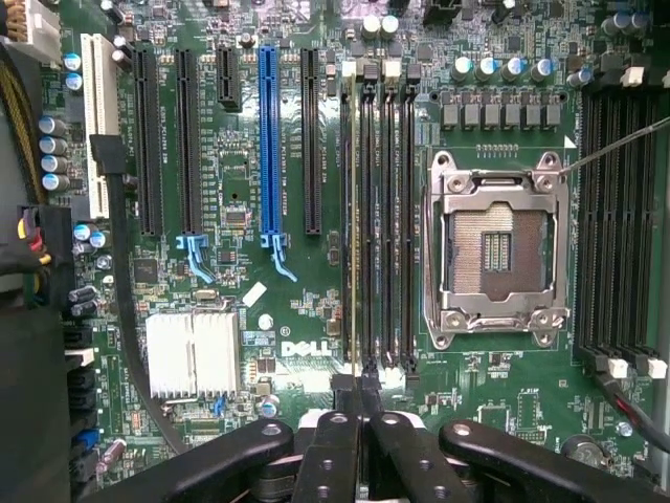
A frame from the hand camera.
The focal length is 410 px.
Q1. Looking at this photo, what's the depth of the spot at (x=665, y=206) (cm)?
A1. Around 21.8 centimeters

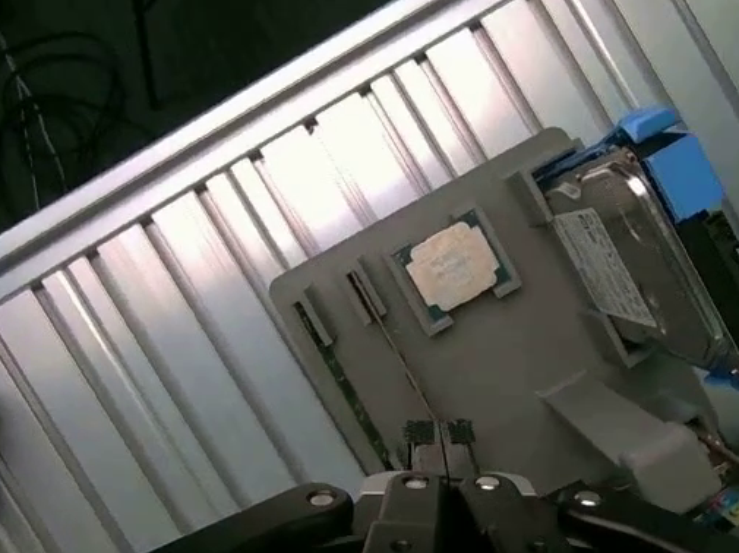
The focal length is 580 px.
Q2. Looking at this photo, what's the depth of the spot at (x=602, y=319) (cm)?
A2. Around 31.0 centimeters

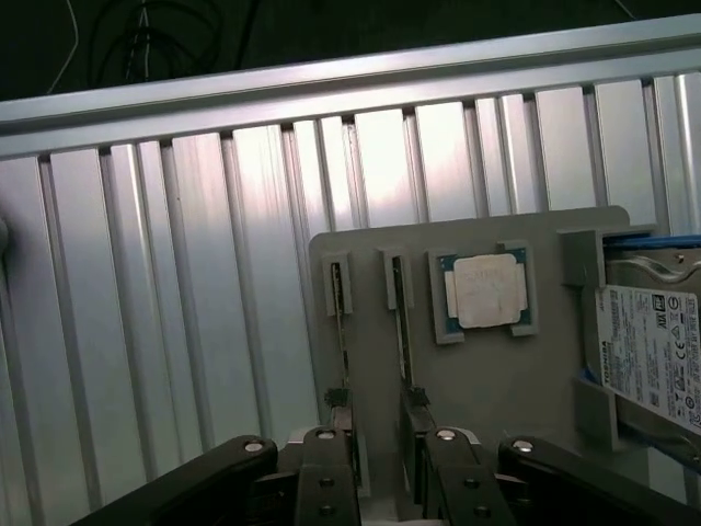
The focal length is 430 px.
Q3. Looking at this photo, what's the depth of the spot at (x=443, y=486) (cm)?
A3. Around 8.4 centimeters

